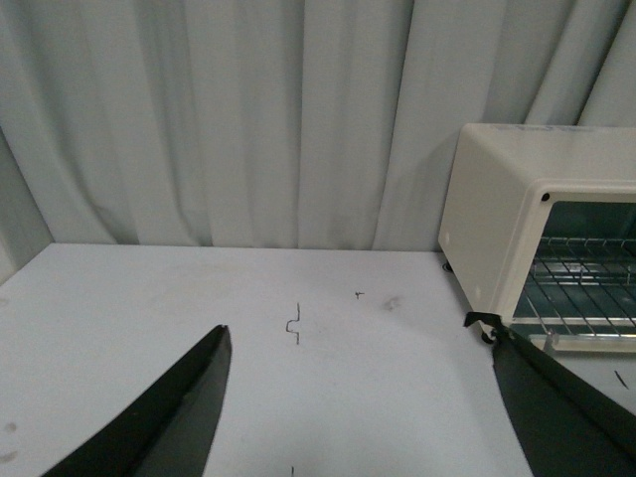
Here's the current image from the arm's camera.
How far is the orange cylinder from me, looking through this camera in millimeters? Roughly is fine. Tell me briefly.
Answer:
I can't find the orange cylinder in this picture.
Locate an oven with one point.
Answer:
<497, 229>
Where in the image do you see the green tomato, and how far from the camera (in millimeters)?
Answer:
I don't see the green tomato anywhere in the frame.
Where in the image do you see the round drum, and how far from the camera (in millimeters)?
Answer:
The camera can't see the round drum from here.
